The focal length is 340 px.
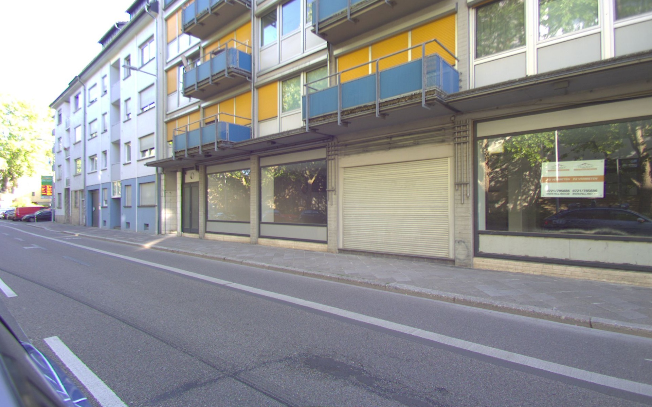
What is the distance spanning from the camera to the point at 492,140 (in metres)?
7.91

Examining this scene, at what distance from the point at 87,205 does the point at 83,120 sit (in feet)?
23.9

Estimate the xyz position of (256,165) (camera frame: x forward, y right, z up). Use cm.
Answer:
(1314, -248, 139)

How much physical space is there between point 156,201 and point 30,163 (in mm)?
78350

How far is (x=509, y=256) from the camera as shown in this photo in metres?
7.31

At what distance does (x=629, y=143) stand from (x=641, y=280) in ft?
14.4

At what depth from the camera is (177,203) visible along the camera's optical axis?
17360 millimetres

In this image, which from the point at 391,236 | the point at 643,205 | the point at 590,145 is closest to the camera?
the point at 391,236

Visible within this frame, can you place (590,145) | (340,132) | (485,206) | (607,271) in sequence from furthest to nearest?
1. (590,145)
2. (340,132)
3. (485,206)
4. (607,271)

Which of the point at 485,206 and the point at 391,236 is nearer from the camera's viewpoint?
the point at 485,206

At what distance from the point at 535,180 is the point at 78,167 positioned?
36291 millimetres

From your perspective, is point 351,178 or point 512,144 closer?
point 512,144

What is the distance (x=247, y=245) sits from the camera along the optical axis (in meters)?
13.3

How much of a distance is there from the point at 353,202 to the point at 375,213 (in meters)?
0.86

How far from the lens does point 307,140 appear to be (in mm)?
11179

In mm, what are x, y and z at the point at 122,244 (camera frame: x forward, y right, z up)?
(16131, -9432, -1937)

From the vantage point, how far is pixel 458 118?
26.3ft

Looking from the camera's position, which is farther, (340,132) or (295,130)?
(295,130)

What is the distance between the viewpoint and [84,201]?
94.5ft

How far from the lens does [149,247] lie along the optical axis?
14153mm

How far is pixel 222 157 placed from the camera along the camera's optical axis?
14.5 meters

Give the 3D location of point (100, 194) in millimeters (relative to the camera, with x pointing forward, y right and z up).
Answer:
(26035, -16934, 608)

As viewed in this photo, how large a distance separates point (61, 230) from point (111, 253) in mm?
20578
